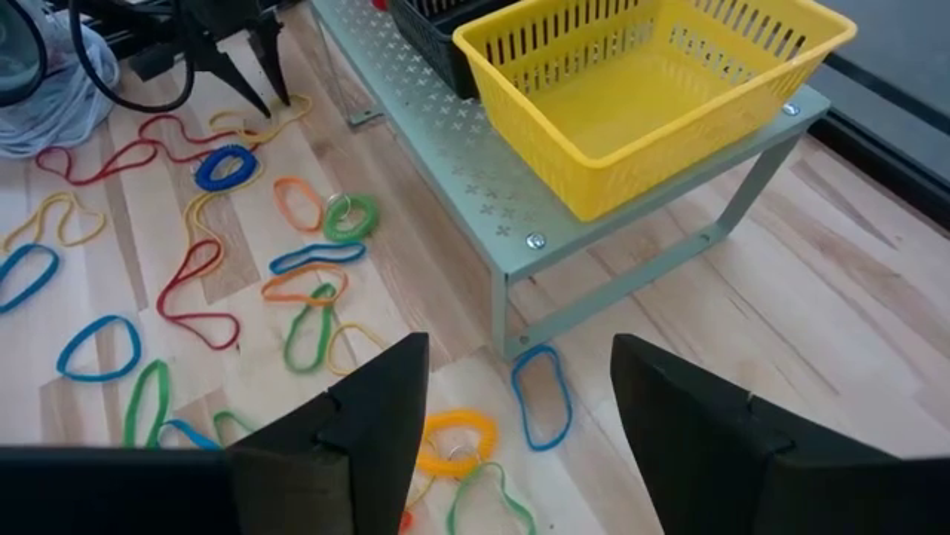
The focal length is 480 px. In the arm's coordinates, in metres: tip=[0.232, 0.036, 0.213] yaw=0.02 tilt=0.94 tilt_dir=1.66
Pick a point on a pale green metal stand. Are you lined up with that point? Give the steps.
Pale green metal stand: pixel (523, 229)
Going straight down, the gripper lands at: (528, 499)
Error right in the picture: about 0.004 m
Error up in the picture: about 0.104 m
Picture right, in the arm's axes = (cos(yaw), sin(yaw)) = (cos(0.02), sin(0.02)) = (1.000, 0.020)
Picture up, in the arm's axes = (-sin(yaw), cos(yaw)) = (-0.020, 1.000)
Move = error right * picture right + error up * picture up = 0.004 * (1.000, 0.020) + 0.104 * (-0.020, 1.000) = (0.002, 0.104) m
Goal = tip + move = (0.232, 0.036) + (0.002, 0.104) = (0.234, 0.140) m
Length of the move = sqrt(0.002^2 + 0.104^2) = 0.104 m
Lined up (within 0.02 m)? 0.104 >= 0.02, so no
